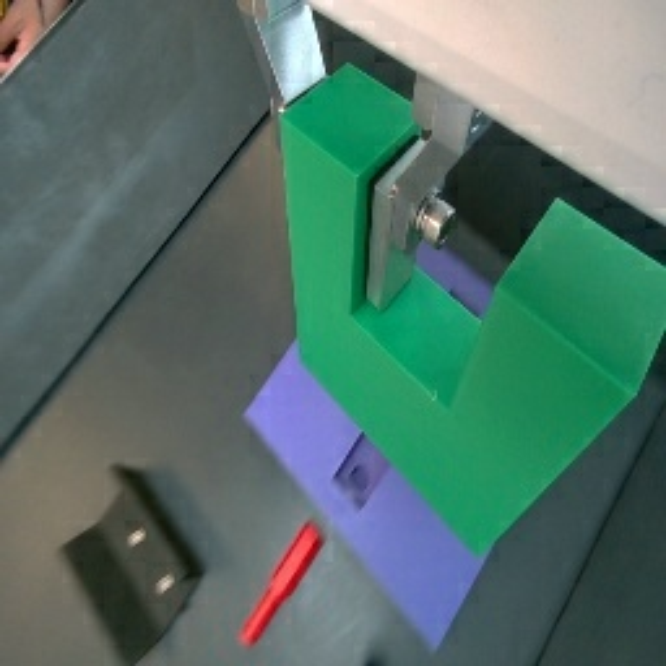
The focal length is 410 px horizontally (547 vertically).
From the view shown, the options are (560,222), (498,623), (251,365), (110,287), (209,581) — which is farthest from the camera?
(110,287)

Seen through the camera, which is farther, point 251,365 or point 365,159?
point 251,365

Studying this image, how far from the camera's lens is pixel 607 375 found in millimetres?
82

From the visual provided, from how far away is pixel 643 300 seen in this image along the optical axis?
0.088 meters

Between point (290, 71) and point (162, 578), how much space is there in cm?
41.5

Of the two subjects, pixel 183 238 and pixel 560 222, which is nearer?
pixel 560 222

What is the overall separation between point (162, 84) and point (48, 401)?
330 mm

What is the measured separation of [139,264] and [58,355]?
127 mm

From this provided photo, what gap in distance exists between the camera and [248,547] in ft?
1.377

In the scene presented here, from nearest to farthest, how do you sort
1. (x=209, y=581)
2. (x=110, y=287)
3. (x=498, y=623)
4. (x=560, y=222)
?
(x=560, y=222), (x=498, y=623), (x=209, y=581), (x=110, y=287)

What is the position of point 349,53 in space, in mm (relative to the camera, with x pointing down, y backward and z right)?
(-243, -467, 28)

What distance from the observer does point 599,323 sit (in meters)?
0.086

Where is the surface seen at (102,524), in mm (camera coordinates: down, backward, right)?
(158, -441, -244)

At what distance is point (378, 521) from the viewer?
14.07 inches

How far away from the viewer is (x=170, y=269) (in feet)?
1.721

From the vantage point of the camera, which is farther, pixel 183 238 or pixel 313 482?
pixel 183 238

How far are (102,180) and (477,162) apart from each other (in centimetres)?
44.0

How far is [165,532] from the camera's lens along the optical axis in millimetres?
402

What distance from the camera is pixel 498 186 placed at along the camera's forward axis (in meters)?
0.428

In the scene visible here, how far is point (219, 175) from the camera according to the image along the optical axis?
1.818 feet

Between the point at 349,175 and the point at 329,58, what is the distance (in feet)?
1.454

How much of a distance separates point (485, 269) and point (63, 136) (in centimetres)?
50.5

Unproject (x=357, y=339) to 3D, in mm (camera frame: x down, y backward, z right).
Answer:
(2, -145, 11)
